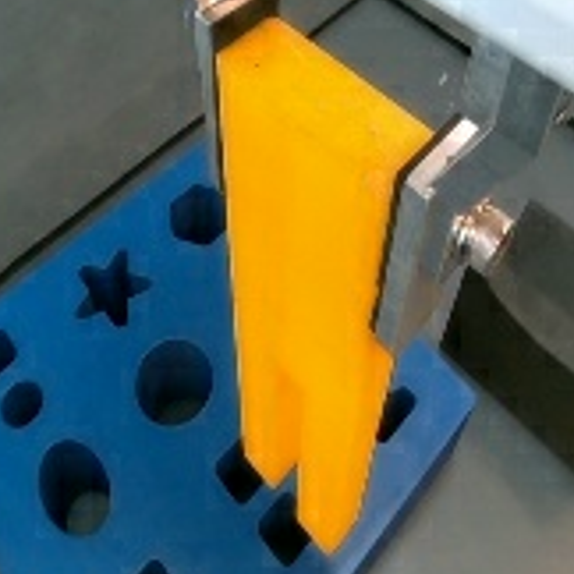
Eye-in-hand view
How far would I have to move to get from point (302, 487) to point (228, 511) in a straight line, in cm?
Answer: 7.0
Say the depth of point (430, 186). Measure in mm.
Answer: 106
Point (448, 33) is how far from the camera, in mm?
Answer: 557
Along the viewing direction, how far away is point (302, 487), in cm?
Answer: 21.3
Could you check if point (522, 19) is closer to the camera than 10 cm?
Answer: yes
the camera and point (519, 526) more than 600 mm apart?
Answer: no
